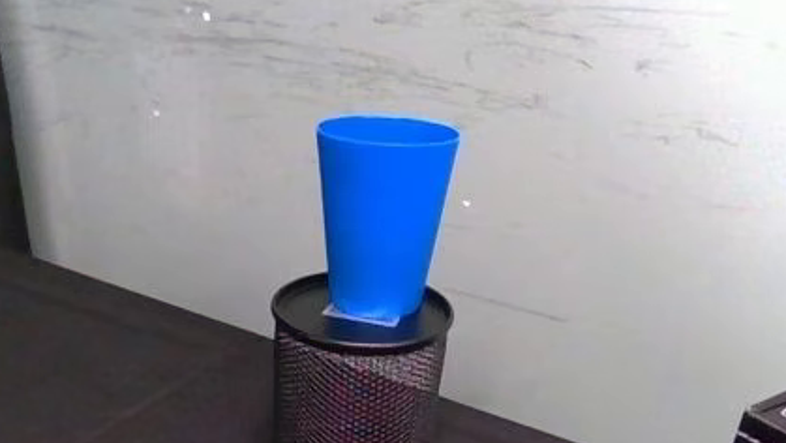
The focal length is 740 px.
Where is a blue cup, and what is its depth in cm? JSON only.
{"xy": [383, 164], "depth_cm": 29.7}
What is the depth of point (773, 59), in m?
0.515
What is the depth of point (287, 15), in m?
0.727
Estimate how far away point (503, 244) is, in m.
0.682
